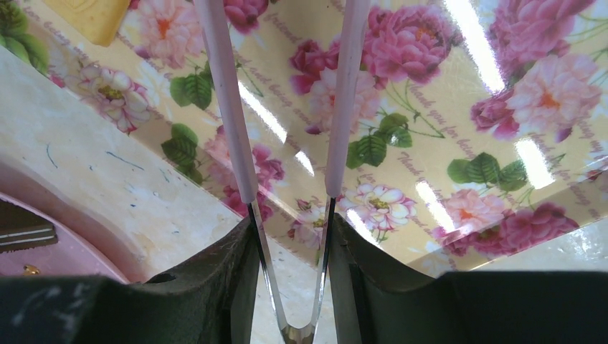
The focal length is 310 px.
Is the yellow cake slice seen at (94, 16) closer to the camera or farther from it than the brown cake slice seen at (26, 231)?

Closer.

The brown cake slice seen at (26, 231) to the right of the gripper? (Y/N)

N.

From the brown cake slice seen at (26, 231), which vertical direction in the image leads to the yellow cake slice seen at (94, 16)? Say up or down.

Up.

